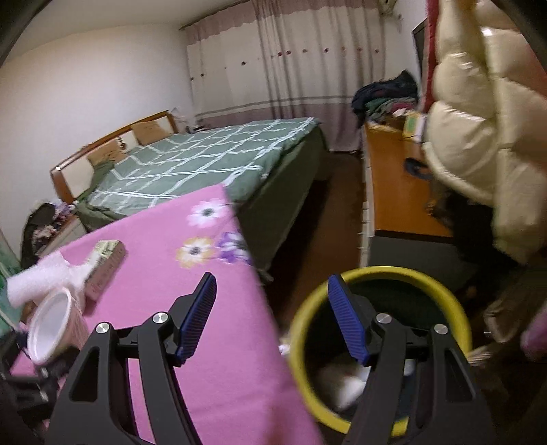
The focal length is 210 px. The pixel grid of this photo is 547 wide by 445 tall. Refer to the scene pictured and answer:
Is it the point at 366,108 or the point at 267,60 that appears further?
the point at 267,60

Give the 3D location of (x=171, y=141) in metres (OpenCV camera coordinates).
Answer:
(-1.204, -0.992, 2.185)

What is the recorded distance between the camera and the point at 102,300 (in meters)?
0.23

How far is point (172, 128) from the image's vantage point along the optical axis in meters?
2.62

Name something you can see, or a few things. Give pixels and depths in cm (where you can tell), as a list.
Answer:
- bed (205, 161): 128.2 cm
- cream puffy coat (479, 137)

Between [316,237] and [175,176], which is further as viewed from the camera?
[316,237]

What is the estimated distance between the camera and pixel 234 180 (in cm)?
87.5

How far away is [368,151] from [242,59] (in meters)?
2.52

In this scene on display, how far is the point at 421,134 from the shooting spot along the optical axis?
41.21 inches

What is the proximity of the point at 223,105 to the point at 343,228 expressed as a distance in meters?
2.63

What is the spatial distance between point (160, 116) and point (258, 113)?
1440mm

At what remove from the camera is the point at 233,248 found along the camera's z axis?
0.934 ft

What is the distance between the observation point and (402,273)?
25.6cm

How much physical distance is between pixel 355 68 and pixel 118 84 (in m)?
3.00

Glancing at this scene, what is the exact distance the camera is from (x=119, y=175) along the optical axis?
62.25 inches

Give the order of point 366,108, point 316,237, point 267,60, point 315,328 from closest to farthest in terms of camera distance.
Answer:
point 315,328
point 316,237
point 366,108
point 267,60

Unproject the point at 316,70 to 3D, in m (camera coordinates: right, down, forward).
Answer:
(0.584, -1.983, 2.124)

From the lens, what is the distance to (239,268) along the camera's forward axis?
25.7cm
